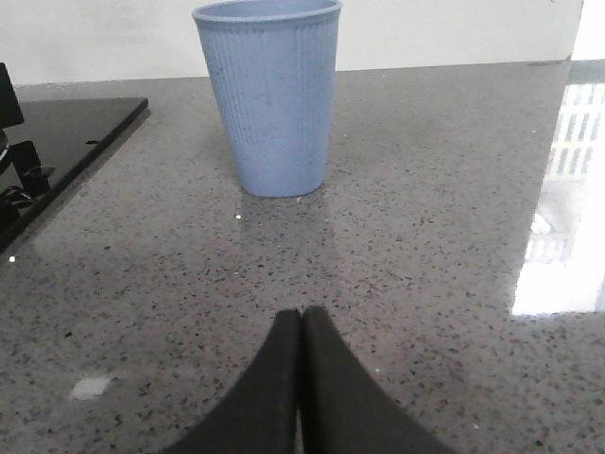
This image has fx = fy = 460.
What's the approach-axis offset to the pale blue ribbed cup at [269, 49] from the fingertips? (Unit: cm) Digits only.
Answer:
15.0
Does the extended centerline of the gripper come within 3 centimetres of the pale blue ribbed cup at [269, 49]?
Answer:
no
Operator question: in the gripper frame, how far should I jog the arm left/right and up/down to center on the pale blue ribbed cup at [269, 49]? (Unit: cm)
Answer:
1.9 left and 6.7 up
